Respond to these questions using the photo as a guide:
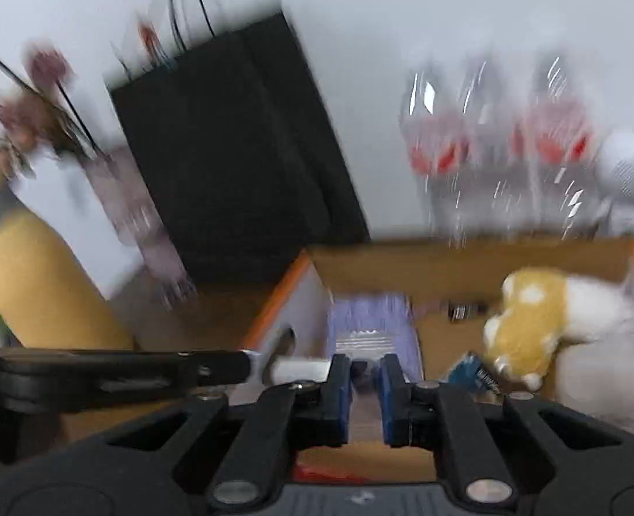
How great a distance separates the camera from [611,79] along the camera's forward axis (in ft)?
1.09

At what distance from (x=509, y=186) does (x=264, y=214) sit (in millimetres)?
272

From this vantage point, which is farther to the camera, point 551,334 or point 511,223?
point 511,223

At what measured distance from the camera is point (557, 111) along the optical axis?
34.9 cm

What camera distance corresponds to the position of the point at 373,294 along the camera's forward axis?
44.9 cm

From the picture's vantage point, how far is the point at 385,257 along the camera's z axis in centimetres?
41.7

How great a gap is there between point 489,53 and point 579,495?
0.41 meters

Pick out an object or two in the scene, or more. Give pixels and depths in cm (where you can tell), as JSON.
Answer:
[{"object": "water bottles", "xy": [486, 148]}, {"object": "plush toy", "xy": [537, 316], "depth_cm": 29.9}, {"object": "yellow jug", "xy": [34, 286], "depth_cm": 43.9}, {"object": "bag", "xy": [242, 152], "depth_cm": 45.2}]

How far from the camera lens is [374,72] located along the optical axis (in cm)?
44.9

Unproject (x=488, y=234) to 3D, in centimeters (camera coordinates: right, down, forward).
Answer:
(20.0, -2.8, 47.7)

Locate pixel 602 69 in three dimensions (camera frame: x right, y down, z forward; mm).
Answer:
(280, -192, 332)

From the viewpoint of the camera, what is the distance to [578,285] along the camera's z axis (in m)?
0.31

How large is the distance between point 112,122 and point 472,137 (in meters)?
0.61

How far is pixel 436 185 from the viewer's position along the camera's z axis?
44.4 centimetres

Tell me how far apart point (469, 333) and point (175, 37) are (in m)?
0.49

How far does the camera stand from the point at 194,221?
0.56 meters

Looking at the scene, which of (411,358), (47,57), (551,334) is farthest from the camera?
(47,57)

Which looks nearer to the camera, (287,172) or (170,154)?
(287,172)
